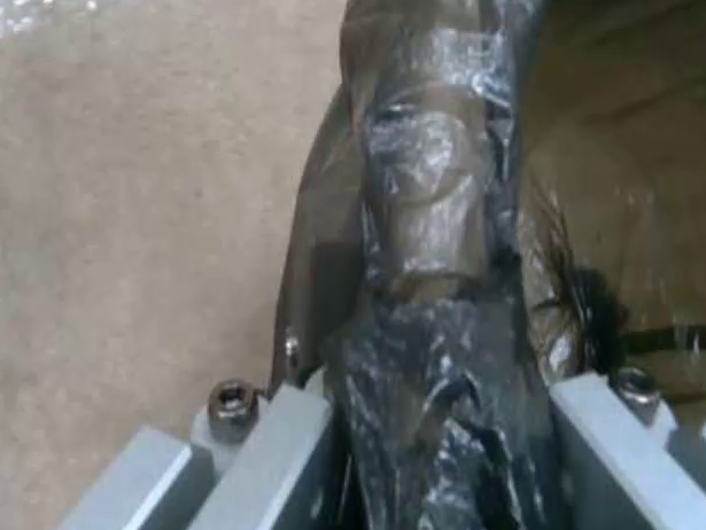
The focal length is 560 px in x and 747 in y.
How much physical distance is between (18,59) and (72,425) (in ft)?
0.663

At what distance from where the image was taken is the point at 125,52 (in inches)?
16.53

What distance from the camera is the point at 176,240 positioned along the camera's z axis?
416 mm

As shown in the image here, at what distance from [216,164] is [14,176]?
0.144 metres

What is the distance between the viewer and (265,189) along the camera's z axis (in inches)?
17.72

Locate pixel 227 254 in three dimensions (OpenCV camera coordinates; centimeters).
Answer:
(-9.8, -0.6, 43.0)

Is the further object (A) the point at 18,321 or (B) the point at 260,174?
(B) the point at 260,174

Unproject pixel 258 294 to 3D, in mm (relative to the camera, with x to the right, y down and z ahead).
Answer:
(-74, 17, 434)

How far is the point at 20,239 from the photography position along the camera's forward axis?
371 mm

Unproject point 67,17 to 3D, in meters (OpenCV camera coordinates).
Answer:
(-0.218, -0.141, 0.404)

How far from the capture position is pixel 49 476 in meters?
0.358

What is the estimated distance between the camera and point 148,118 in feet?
1.378

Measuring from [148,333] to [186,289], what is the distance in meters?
0.036

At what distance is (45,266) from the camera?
14.78 inches

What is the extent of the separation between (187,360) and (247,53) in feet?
0.650

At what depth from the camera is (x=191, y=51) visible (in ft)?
1.453

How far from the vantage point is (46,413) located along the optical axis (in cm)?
36.3

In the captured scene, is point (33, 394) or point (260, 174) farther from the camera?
point (260, 174)

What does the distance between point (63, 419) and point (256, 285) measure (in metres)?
0.152

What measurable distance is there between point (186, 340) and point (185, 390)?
0.027 meters
